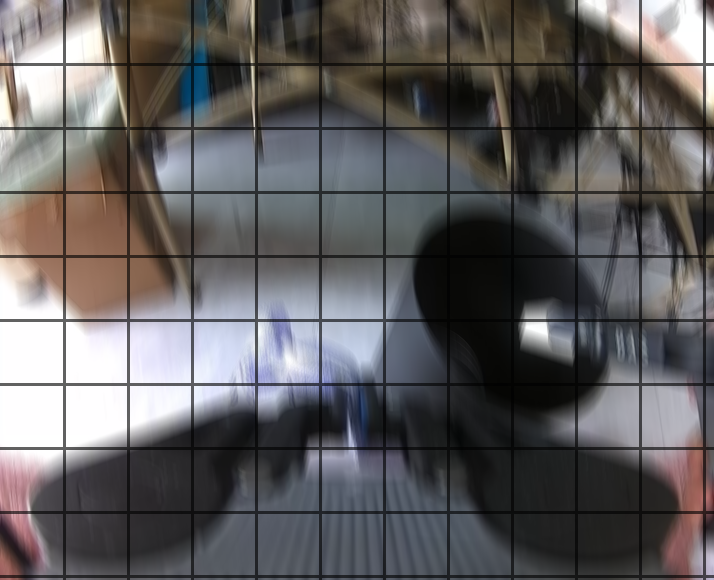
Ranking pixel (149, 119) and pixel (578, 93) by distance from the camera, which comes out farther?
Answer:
pixel (578, 93)
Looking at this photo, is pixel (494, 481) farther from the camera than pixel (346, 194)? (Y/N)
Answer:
N
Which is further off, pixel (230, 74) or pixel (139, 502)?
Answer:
pixel (230, 74)
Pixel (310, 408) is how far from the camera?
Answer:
about 98 millimetres
